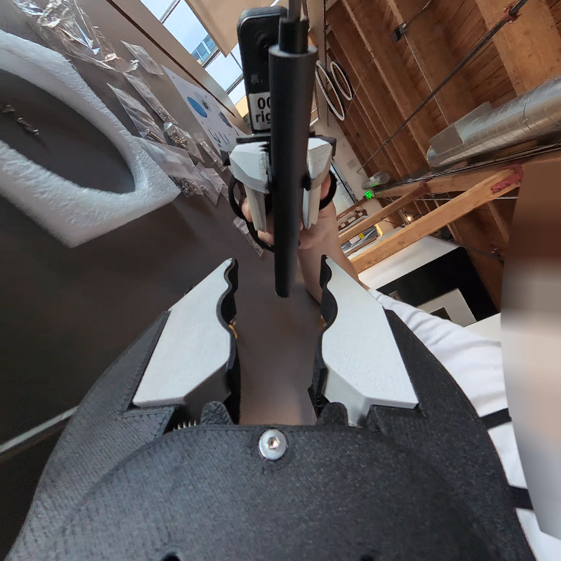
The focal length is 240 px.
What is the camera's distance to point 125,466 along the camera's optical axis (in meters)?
0.047

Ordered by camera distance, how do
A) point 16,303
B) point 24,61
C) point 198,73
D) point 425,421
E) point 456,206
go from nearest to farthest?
point 425,421 → point 16,303 → point 24,61 → point 198,73 → point 456,206

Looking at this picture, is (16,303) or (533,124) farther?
(533,124)

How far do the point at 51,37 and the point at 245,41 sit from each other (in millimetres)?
156

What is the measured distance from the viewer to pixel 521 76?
204.4cm

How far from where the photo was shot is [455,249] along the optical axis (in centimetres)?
470.6

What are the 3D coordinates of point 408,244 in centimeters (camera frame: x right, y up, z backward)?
(144.7, 40.7, -265.2)

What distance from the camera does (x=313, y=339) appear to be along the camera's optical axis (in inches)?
13.31

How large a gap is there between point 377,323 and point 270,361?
0.500 ft

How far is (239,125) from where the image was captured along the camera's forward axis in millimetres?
781

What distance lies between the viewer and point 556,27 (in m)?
1.899

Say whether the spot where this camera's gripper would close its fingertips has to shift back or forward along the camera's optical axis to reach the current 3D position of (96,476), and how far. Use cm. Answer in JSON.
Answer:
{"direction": "back", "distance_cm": 10.4}

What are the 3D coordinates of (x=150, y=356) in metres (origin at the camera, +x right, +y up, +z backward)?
(-0.041, -0.024, -0.074)

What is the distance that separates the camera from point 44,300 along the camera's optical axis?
0.099m

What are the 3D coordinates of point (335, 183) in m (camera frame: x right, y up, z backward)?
(0.048, 0.084, -0.205)

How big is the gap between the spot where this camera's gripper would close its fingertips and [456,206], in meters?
3.048

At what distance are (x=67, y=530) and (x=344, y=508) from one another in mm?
47

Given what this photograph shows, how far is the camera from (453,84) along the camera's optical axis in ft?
10.087

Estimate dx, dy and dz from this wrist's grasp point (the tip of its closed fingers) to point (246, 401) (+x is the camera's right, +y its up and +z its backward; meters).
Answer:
(-0.023, -0.100, -0.014)

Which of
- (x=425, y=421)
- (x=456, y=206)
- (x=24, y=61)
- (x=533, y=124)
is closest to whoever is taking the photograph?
(x=425, y=421)

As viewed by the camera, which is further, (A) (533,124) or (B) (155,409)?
(A) (533,124)

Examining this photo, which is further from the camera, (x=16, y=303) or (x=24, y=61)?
(x=24, y=61)

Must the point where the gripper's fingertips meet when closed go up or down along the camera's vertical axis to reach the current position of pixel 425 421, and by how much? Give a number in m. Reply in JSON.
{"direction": "down", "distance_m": 0.049}

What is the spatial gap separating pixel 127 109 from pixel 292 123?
0.233 metres

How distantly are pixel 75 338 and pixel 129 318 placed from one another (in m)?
0.026

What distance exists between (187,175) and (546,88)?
8.498ft

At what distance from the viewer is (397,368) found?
0.070 metres
